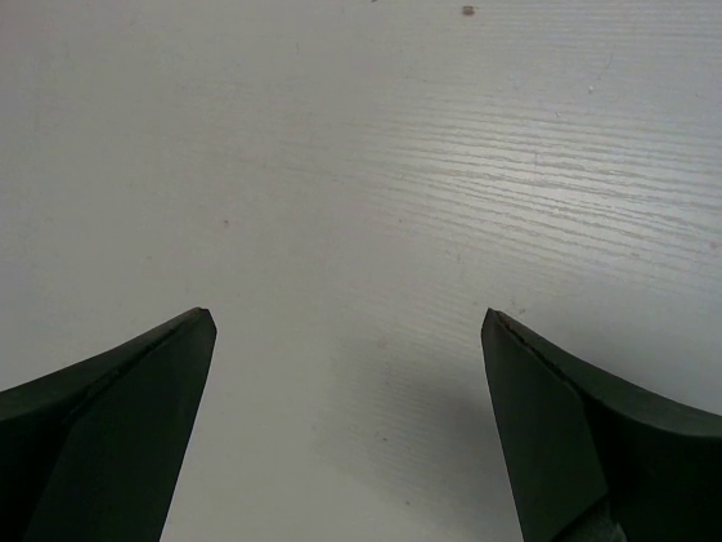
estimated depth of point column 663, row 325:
0.221 metres.
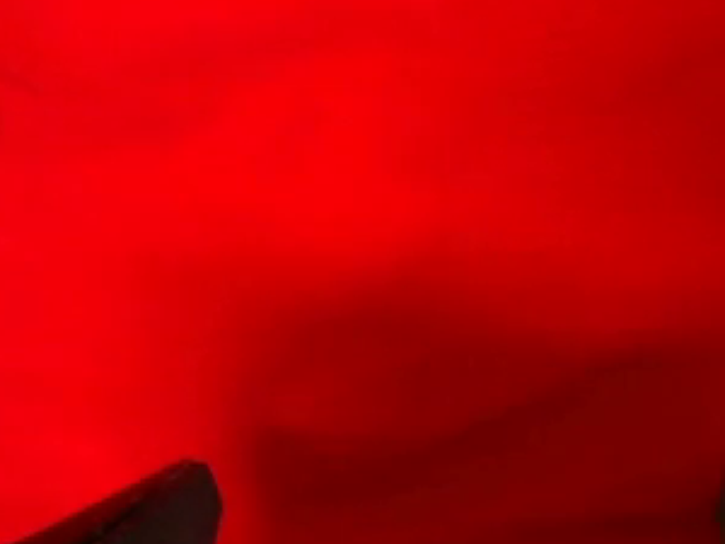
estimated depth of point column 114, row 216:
0.163 metres.
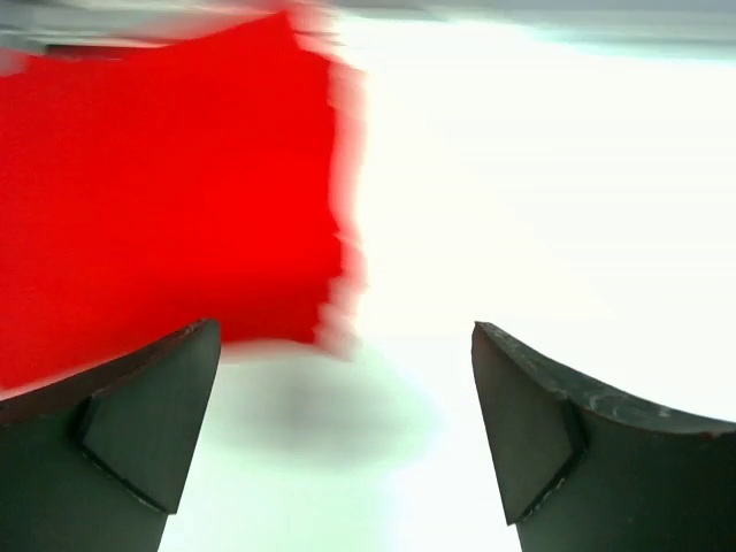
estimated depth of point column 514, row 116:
0.355 metres.
